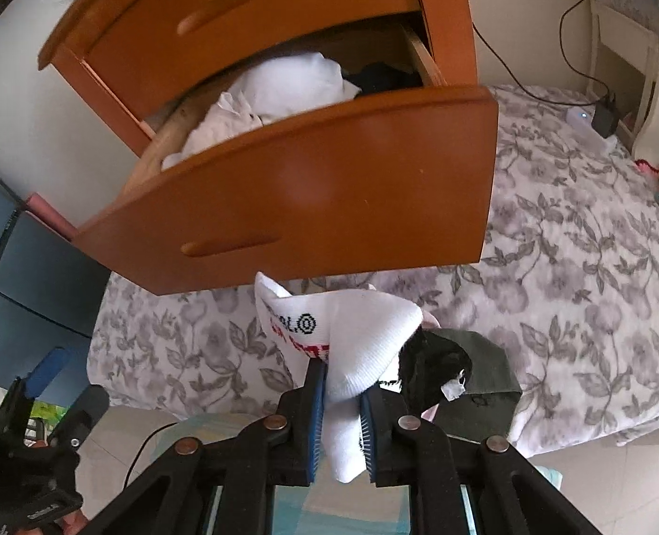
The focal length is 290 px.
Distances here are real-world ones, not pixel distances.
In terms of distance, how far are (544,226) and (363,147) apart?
1.114ft

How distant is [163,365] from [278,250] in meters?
0.39

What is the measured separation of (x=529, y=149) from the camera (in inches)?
15.23

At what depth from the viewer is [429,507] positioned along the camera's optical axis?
41 mm

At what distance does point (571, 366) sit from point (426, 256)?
237 mm

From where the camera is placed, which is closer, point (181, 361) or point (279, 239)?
point (279, 239)

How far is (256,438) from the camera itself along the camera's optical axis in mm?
66

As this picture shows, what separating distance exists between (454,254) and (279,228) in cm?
13.3

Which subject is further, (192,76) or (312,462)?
(192,76)

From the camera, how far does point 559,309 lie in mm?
269

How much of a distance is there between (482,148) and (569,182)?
38.4cm

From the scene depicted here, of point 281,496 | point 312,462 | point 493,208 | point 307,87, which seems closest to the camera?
point 312,462

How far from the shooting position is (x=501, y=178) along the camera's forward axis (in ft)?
1.25

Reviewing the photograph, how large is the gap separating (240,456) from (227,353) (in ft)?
1.25

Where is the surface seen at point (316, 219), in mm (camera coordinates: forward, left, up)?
(188, 8, 32)

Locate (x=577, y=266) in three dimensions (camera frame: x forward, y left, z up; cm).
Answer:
(28.1, -32.7, 0.9)

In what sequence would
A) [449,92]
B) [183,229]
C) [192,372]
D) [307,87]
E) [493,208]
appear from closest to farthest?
[449,92]
[183,229]
[307,87]
[493,208]
[192,372]

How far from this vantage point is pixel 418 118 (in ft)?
0.38

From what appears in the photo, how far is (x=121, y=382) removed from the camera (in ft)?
1.54

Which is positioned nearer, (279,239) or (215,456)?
(215,456)

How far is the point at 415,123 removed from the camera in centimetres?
11.7

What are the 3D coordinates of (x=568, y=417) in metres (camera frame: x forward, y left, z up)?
(0.207, -0.267, -0.162)

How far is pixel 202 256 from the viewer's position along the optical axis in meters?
0.24
